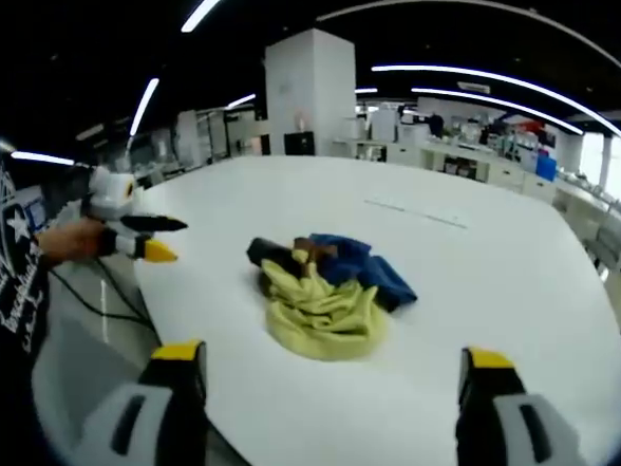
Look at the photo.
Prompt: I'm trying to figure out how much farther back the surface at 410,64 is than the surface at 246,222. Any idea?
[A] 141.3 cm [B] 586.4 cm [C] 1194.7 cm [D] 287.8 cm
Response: D

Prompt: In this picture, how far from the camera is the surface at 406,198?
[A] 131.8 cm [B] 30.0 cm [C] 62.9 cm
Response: C

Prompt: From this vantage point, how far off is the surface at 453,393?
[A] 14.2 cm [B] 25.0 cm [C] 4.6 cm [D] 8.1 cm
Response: A

